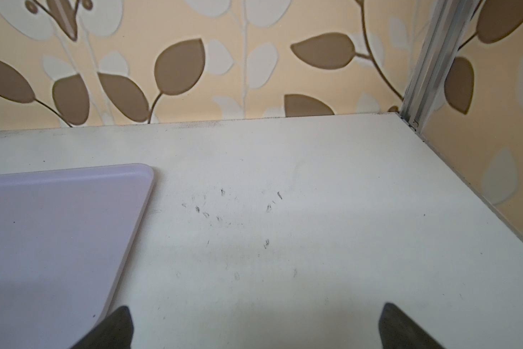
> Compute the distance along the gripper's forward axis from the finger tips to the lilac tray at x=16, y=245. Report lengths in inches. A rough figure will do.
The forward offset of the lilac tray at x=16, y=245 from the gripper's fingertips along the approach axis is 5 inches.
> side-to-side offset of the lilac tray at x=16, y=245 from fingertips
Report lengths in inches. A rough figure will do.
The off-center distance of the lilac tray at x=16, y=245 from the gripper centerline is 10 inches left.
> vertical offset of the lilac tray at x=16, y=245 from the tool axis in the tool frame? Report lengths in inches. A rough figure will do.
The TCP, moving up or down in the gripper frame to center on the lilac tray at x=16, y=245, needs to go 3 inches down.
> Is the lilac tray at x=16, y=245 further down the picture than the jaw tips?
No.
